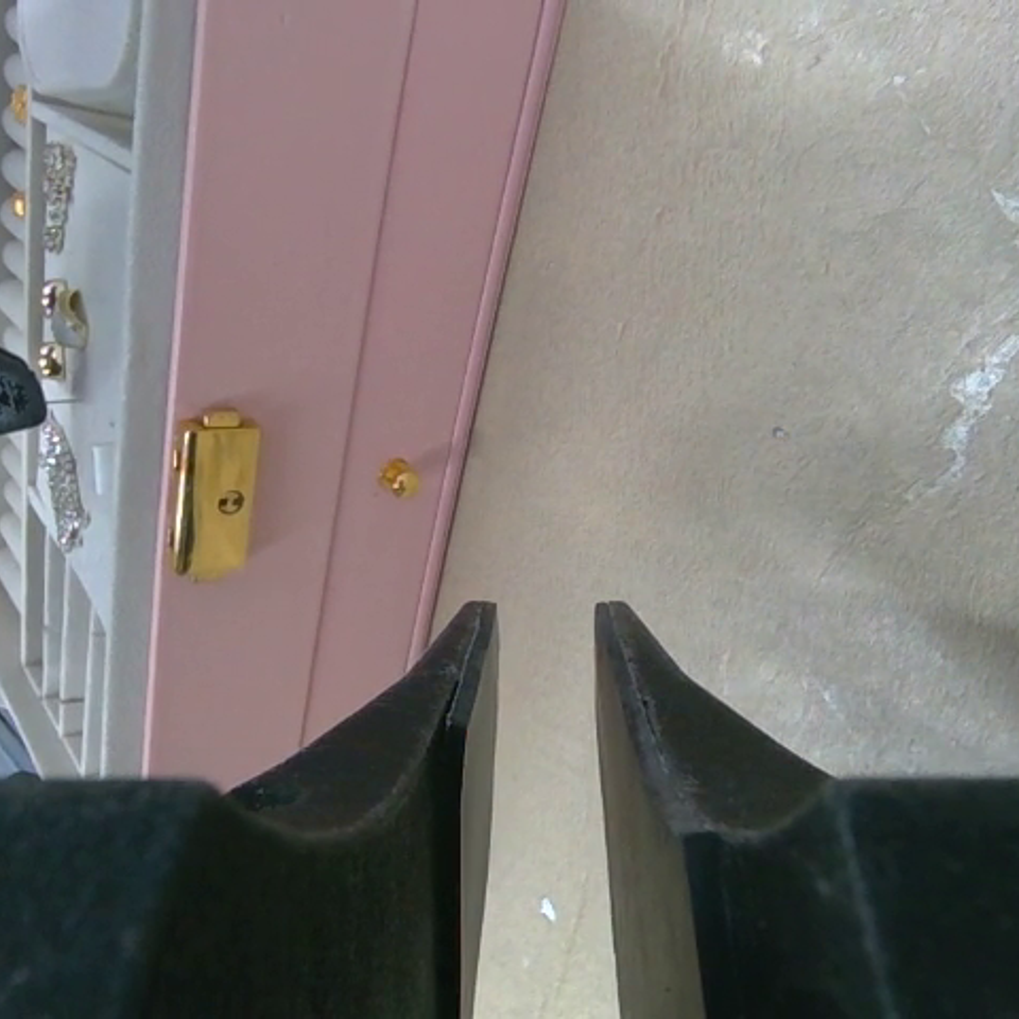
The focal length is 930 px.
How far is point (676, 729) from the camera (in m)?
0.091
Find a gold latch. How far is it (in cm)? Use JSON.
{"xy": [221, 440], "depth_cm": 18.4}
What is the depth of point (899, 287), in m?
0.150
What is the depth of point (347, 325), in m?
0.196
